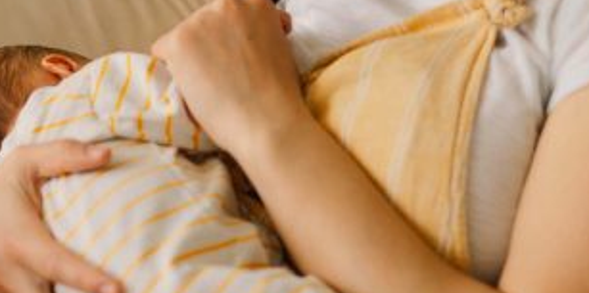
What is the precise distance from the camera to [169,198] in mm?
948

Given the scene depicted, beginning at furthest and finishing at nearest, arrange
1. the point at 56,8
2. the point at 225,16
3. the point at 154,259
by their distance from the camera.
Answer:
the point at 56,8
the point at 225,16
the point at 154,259

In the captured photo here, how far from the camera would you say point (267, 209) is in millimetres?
982

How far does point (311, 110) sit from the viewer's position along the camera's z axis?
1.05m

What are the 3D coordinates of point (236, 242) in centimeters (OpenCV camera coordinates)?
(-4, 7, 93)

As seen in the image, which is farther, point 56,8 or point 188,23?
point 56,8

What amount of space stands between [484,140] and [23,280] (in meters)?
0.36

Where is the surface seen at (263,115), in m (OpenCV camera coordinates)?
(-0.02, -0.02, 0.99)

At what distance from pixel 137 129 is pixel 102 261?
5.3 inches

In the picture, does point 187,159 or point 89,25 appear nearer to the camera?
point 187,159

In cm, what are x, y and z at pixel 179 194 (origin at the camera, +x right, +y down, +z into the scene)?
(-8, 4, 95)

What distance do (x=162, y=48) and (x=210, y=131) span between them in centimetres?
9

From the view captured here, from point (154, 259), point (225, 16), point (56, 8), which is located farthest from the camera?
point (56, 8)

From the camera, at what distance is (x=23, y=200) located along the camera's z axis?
1028 mm

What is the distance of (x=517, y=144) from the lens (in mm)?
968

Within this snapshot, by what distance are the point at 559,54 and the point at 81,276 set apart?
391 millimetres

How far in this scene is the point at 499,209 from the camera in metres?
0.96

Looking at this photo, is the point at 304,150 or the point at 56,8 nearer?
the point at 304,150

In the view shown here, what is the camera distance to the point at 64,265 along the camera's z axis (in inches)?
37.4

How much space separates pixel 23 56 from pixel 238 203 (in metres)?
0.33

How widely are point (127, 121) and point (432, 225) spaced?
25cm

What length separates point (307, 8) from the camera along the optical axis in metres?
1.19

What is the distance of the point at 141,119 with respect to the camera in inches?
40.3
